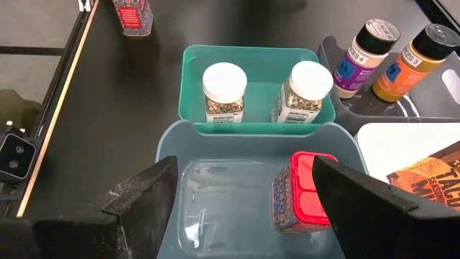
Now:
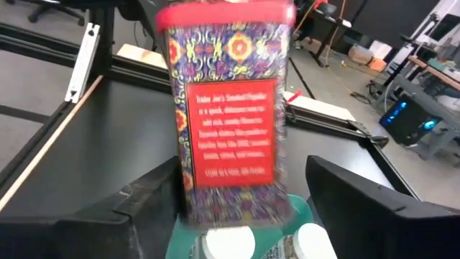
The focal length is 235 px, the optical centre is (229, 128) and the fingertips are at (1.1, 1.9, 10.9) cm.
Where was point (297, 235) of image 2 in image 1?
[291, 73]
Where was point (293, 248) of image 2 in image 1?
[289, 85]
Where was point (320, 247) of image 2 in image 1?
[319, 83]
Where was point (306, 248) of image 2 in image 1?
[299, 81]
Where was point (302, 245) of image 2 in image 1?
[295, 79]
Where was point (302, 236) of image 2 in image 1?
[296, 72]
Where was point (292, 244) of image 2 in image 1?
[289, 82]
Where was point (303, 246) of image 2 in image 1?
[296, 79]
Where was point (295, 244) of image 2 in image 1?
[290, 80]
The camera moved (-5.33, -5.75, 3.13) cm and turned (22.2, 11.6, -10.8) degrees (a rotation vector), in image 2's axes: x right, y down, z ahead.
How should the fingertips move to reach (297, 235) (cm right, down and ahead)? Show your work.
In image 1: (291, 73)
Lens distortion: small
Without the rotation = (291, 73) rotated by (-22.2, -11.6, 10.8) degrees = (242, 173)
Parallax in y = 173 - 235 = -62 px
Pixels from centre = 173 - 128 = 45 px
Depth = (focal length * move down - pixels from centre * move ahead) / parallax = (235 * (-5.75) - 45 * 3.13) / (-62) = (-1351.25 - 140.85) / (-62) = -1492.1 / (-62) = 24.1 cm
Right of the camera ≈ 7.1 cm
Down from the camera ≈ 11.1 cm
Offset = (right, down, depth) - fingertips = (7.1, 11.1, 24.1) - (1.1, 1.9, 10.9) = (6.0, 9.2, 13.2) cm
Would the fingertips close on that exact spot? no
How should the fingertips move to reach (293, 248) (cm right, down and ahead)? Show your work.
In image 1: (289, 85)
Lens distortion: small
Without the rotation = (289, 85) rotated by (-22.2, -11.6, 10.8) degrees = (238, 184)
Parallax in y = 184 - 248 = -64 px
Pixels from centre = 184 - 128 = 56 px
Depth = (focal length * move down - pixels from centre * move ahead) / parallax = (235 * (-5.75) - 56 * 3.13) / (-64) = (-1351.25 - 175.28) / (-64) = -1526.53 / (-64) = 23.9 cm
Right of the camera ≈ 6.6 cm
Down from the camera ≈ 12.4 cm
Offset = (right, down, depth) - fingertips = (6.6, 12.4, 23.9) - (1.1, 1.9, 10.9) = (5.5, 10.5, 13.0) cm
Would the fingertips close on that exact spot? no
